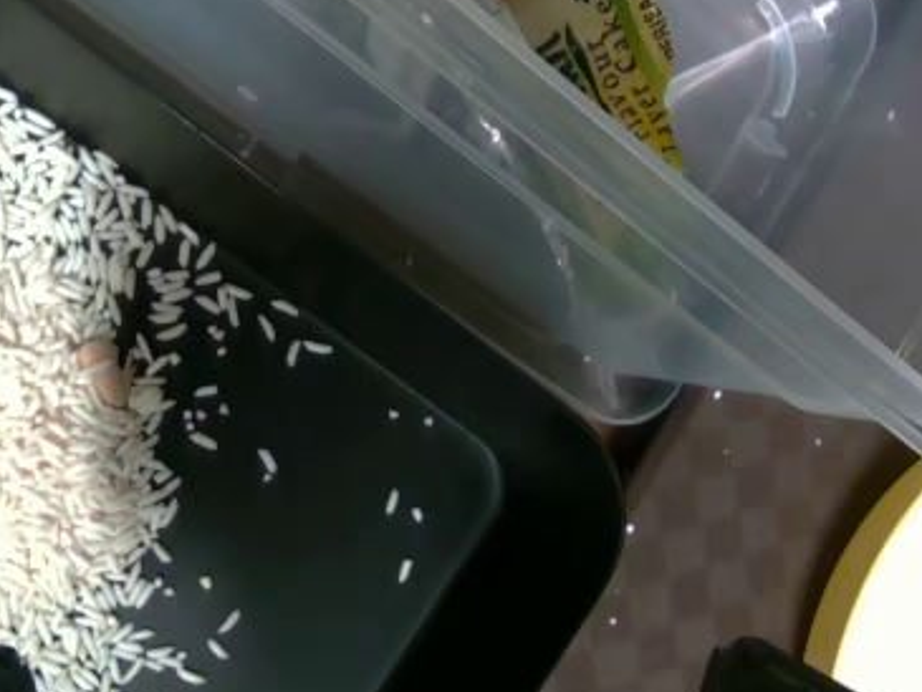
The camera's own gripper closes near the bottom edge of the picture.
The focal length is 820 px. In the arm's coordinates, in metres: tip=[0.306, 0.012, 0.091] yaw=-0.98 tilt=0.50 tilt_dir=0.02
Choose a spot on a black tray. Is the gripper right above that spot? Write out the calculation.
Black tray: at (385, 675)
Spot straight below the gripper: (239, 524)
Gap right in the picture ~ 0.036 m
Gap up in the picture ~ -0.040 m
Picture right, in the arm's axes = (cos(yaw), sin(yaw)) = (cos(-0.98), sin(-0.98)) = (0.557, -0.830)
Picture up, in the arm's axes = (-sin(yaw), cos(yaw)) = (0.830, 0.557)
Move = gap right * picture right + gap up * picture up = 0.036 * (0.557, -0.830) + (-0.040) * (0.830, 0.557) = (-0.013, -0.052) m
Goal = tip + move = (0.306, 0.012) + (-0.013, -0.052) = (0.293, -0.040) m
Distance to move = sqrt((-0.013)**2 + (-0.052)**2) = 0.054 m
Lined up (within 0.02 m)? 0.054 >= 0.02, so no
